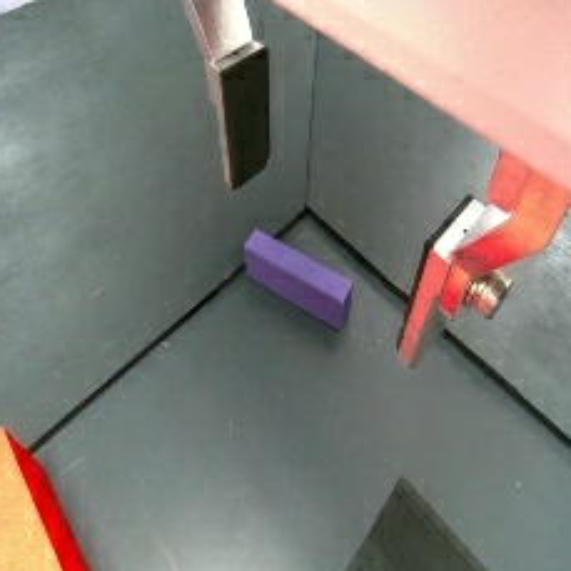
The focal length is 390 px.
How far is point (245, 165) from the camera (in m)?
0.156
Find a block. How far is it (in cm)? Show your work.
Position in the image: (312, 287)
Opposite edges: (246, 247), (348, 308)
Size in pixels = √((348 - 246)² + (308 - 247)²) = 119 px
True size ≈ 10.1 cm
Distance = focal length × true size / size in pixels = 390 × 10.1 / 119 = 33.1 cm
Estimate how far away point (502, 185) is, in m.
0.089
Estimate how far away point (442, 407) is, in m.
0.313
